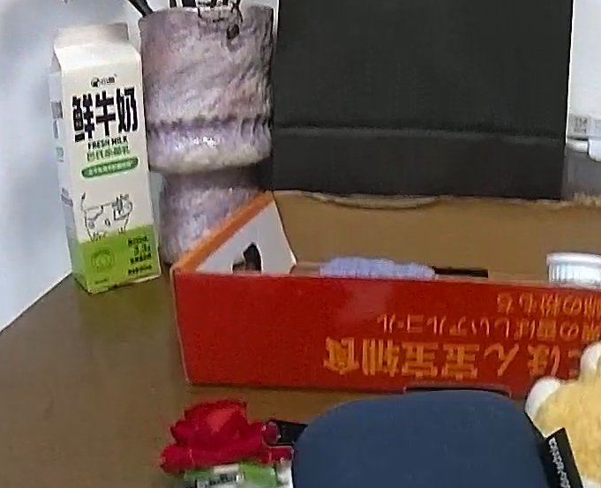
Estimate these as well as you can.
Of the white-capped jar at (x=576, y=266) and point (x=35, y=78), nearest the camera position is the white-capped jar at (x=576, y=266).
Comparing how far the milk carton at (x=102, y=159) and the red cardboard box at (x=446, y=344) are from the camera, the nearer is the red cardboard box.
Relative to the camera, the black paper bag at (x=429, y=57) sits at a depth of 54.3 cm.
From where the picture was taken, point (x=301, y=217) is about 57.7 cm away.
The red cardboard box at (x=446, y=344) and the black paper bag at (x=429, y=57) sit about 29.4 cm from each other.
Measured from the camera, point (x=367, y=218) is 56.6 cm away.
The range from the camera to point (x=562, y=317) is 32.6 cm.
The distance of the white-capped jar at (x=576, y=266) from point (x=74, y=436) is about 31.4 cm.
